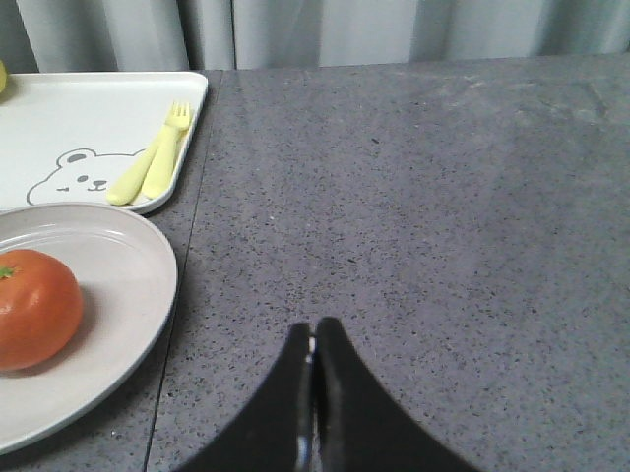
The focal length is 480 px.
1. is the spot at (395,195) further away than 90cm from cam
nope
2. Does the spot at (346,268) sit beyond the 20cm mark from the camera?
yep
3. Estimate, in the real 3D scene, the distance from the spot at (624,292) to the spot at (460,325).
12.2cm
